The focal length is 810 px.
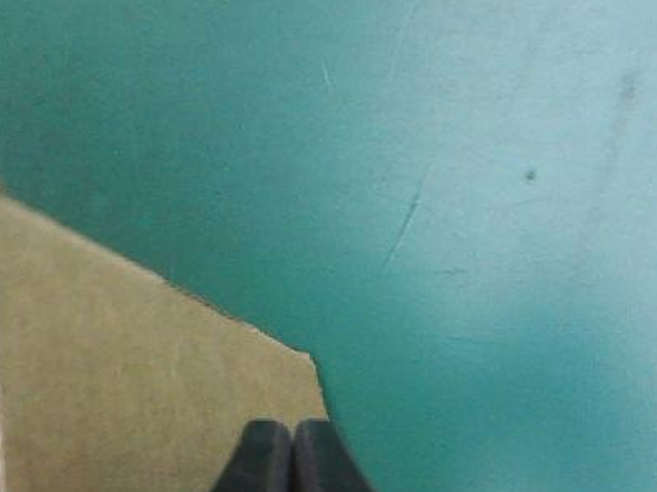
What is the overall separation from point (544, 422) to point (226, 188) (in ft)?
0.419

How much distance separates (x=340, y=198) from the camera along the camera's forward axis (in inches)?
10.56

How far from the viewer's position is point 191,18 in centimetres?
28.5

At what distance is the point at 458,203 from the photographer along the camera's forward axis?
25.7 centimetres

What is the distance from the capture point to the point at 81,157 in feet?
0.966

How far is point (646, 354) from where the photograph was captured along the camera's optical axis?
0.242 m

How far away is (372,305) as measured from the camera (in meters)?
0.264

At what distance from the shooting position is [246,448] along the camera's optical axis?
0.347 ft

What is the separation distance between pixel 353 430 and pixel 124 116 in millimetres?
137

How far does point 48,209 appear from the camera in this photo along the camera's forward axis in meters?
0.297

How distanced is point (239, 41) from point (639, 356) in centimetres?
16.3

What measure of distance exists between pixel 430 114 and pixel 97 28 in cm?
12.6

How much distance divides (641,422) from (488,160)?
0.291 ft

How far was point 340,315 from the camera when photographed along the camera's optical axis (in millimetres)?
267

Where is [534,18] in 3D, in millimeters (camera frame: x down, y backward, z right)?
(-69, -254, 62)

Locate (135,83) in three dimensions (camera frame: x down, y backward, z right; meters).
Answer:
(-0.058, -0.290, -0.069)

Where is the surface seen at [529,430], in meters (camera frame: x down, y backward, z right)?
(0.056, -0.249, 0.060)

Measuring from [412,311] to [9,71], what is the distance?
0.176 meters
